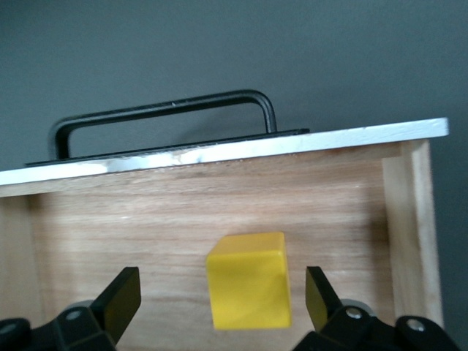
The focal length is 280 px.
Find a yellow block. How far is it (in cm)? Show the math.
Position in the image: (246, 265)
Edge pixels: (208, 285), (288, 279)
Span in the image = √((288 - 208)² + (285 - 279)²) = 80 px
Physical span ≈ 4.9 cm
Depth = focal length · physical span / span in the image = 280 · 4.9 / 80 = 17.1 cm
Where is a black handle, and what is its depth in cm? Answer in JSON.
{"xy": [59, 135], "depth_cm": 20.4}
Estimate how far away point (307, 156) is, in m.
0.170
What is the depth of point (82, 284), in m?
0.245
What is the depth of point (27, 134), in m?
0.353
